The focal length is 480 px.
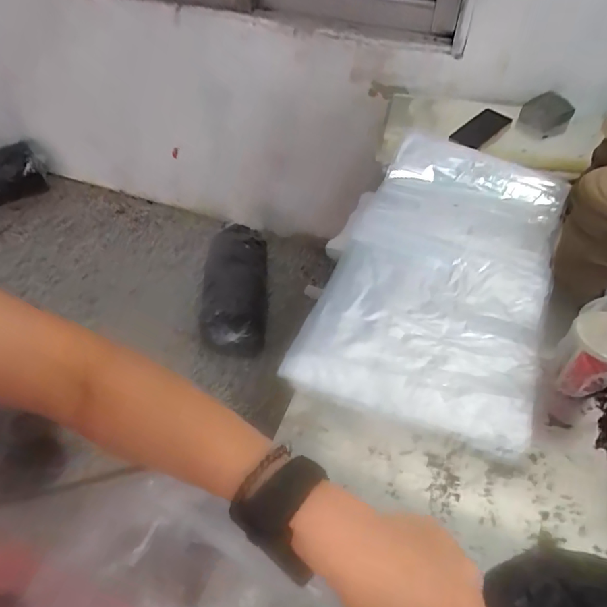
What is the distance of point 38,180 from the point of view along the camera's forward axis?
1.884 m

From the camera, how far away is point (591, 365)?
2.195 feet

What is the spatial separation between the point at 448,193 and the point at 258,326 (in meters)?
0.665

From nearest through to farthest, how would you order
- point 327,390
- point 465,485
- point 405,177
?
point 465,485 → point 327,390 → point 405,177

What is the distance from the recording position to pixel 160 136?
1.727m

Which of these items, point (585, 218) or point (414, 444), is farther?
point (585, 218)

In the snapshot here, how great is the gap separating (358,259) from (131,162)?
1.285m

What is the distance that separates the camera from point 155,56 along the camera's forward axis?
1.483m

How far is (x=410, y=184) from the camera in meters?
1.034

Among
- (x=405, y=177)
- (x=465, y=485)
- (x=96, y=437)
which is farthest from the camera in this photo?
(x=405, y=177)

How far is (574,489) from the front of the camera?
64.5 centimetres

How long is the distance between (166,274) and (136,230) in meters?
0.234

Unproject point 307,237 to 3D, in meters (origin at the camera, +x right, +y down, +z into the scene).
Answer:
(0.016, -0.246, 1.772)

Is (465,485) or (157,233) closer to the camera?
(465,485)

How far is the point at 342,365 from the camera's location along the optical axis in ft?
2.518

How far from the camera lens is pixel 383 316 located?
81.4 cm

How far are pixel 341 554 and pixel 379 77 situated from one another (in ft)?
4.149

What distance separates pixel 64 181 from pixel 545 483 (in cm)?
206.2

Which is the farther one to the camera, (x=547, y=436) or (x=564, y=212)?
(x=564, y=212)

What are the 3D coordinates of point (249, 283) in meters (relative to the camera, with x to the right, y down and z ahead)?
(-0.171, -0.063, 1.502)

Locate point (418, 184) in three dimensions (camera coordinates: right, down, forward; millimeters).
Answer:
(250, -259, 1039)

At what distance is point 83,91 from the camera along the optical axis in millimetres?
1632

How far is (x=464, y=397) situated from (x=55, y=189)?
1.916 m
